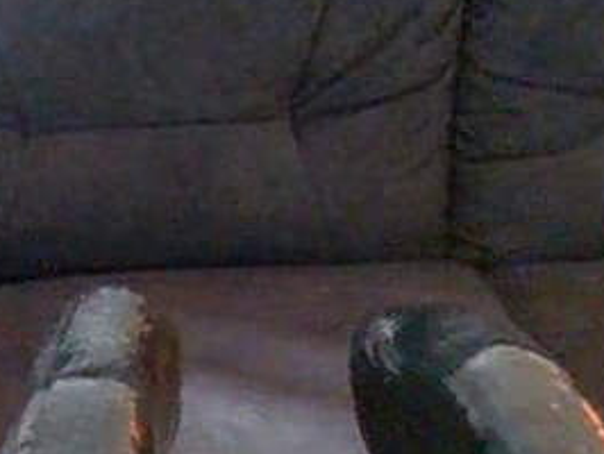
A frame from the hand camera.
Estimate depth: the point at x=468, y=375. around 7.6 centimeters
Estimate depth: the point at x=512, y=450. around 6.8 centimeters
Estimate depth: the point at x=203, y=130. around 76.8 centimeters
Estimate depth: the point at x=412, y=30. around 80.1 centimeters
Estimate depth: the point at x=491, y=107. around 82.5 centimeters
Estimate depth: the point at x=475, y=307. around 77.0 centimeters
